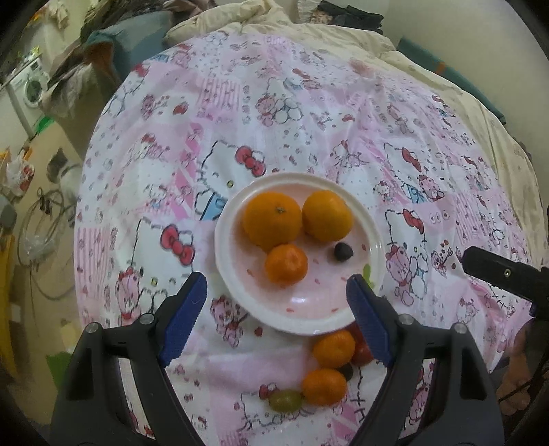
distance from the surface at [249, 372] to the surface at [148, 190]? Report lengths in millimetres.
229 mm
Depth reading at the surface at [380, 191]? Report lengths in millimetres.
298 mm
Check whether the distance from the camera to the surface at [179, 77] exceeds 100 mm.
Yep
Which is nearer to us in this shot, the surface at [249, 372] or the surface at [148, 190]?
The surface at [249, 372]
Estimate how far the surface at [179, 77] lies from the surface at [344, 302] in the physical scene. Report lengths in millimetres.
462 mm
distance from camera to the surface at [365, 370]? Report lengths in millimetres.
181 mm
